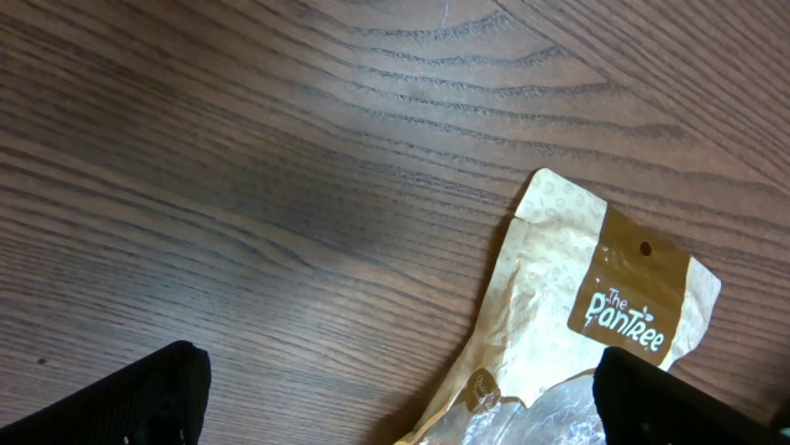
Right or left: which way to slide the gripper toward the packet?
Right
